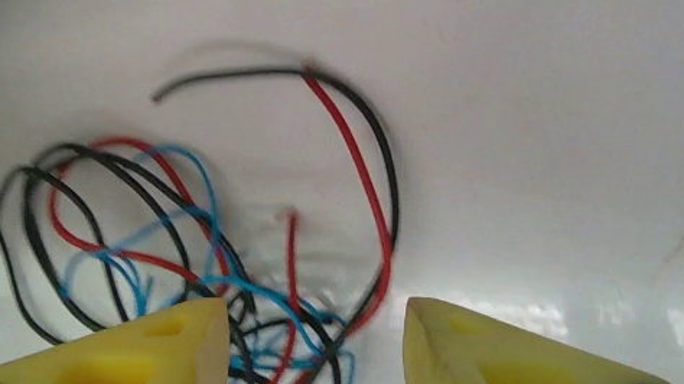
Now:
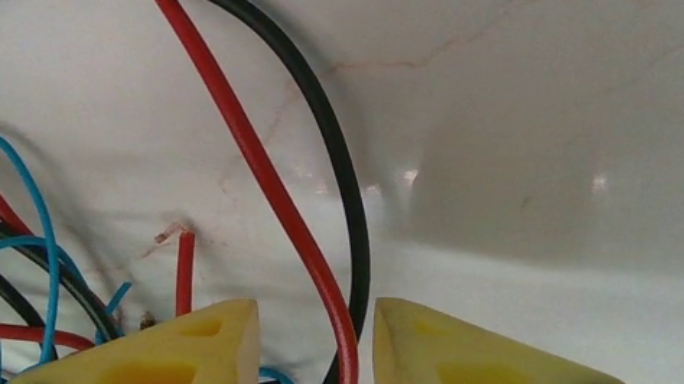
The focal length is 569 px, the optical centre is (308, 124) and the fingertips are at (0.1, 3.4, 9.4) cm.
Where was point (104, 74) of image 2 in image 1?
[268, 125]
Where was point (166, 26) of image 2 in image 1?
[311, 102]
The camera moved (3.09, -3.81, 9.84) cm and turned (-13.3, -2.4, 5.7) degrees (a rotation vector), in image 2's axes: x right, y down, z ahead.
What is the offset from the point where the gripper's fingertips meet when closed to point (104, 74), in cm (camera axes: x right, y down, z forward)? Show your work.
In image 1: (268, 125)
Lens distortion: small
With the camera's turn undone = (268, 125) rotated by (13.3, 2.4, -5.7) degrees = (285, -6)
Disparity in x = 285 - 104 = 181 px
Pixels from centre = 285 - 308 = -23 px
Depth = (focal length × move right - pixels from centre × move ahead) / disparity = (569 × 3.09 - (-23) × 9.84) / 181 = (1758.21 - (-226.32)) / 181 = 1984.53 / 181 = 11.0 cm
Right of the camera = (x - centre x) × depth / focal length = (104 - 308) × 11.0 / 569 = -3.9 cm
Down from the camera = (y - centre y) × depth / focal length = (74 - 124) × 11.0 / 569 = -1.0 cm
Offset = (right, down, depth) - fingertips = (-3.9, -1.0, 11.0) - (0.1, 3.4, 9.4) = (-4.0, -4.4, 1.6) cm
Between the fingers? no
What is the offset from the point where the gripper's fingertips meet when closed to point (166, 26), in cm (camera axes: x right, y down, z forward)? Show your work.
In image 1: (311, 102)
Lens distortion: small
With the camera's turn undone = (311, 102) rotated by (13.3, 2.4, -5.7) degrees = (326, -35)
Disparity in x = 326 - 166 = 160 px
Pixels from centre = 326 - 308 = 18 px
Depth = (focal length × move right - pixels from centre × move ahead) / disparity = (569 × 3.09 - 18 × 9.84) / 160 = (1758.21 - 177.12) / 160 = 1581.09 / 160 = 9.9 cm
Right of the camera = (x - centre x) × depth / focal length = (166 - 308) × 9.9 / 569 = -2.5 cm
Down from the camera = (y - centre y) × depth / focal length = (26 - 124) × 9.9 / 569 = -1.7 cm
Offset = (right, down, depth) - fingertips = (-2.5, -1.7, 9.9) - (0.1, 3.4, 9.4) = (-2.6, -5.1, 0.5) cm
Between the fingers? no
